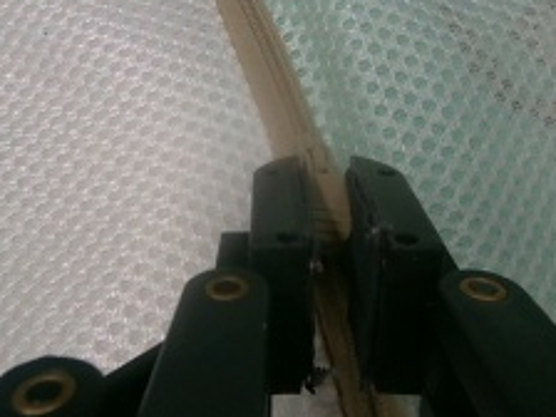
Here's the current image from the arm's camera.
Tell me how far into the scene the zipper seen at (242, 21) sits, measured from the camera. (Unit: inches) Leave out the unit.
4.7
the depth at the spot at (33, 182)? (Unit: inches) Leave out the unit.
4.4
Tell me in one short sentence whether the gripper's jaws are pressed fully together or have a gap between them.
The jaws have a narrow gap between them.
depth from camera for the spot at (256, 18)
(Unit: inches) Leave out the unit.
4.6
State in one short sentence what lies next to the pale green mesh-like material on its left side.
A tan strip lies next to the green material, with whitish textured material on the strip's other side.
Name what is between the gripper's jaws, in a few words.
a tan zipper-like strip
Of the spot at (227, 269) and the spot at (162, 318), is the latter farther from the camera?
yep
